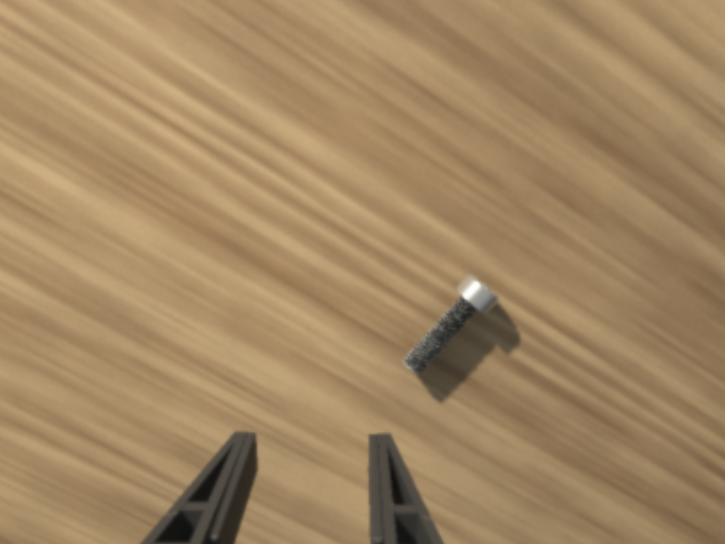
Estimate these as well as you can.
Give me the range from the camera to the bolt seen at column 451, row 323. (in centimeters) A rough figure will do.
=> 15 cm.
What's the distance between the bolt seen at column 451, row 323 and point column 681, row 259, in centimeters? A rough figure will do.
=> 8 cm.
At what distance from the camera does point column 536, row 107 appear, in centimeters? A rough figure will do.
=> 15 cm.
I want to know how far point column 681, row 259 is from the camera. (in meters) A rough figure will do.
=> 0.16 m.
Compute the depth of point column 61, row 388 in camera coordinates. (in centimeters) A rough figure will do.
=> 16 cm.
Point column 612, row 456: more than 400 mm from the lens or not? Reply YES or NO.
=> NO.
